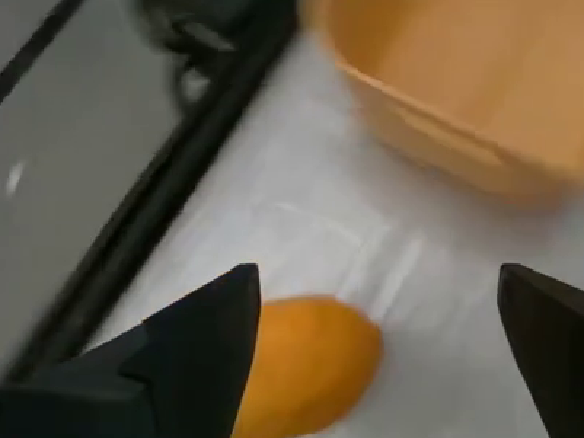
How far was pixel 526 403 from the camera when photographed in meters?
0.188

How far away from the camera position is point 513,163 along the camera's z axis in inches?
6.76

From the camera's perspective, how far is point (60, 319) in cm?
22.6

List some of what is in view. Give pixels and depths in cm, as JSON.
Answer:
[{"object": "yellow-orange egg-shaped fruit", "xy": [308, 373], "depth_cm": 16.2}]

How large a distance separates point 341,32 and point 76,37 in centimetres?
91.9

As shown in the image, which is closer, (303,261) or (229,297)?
(229,297)

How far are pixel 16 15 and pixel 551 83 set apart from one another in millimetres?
1074

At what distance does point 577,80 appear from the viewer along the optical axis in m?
0.214

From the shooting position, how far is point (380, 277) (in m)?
0.215

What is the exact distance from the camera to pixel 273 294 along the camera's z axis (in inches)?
8.77

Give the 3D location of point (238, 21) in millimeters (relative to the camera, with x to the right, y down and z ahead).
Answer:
(-28, -105, 251)

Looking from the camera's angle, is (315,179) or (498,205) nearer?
(498,205)

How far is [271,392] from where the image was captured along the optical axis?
0.161m

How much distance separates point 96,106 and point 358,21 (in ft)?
2.626

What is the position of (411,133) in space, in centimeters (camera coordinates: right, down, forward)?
(5.0, -3.6, 19.4)

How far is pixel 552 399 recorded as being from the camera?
8.3cm

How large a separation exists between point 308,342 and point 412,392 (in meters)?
0.065
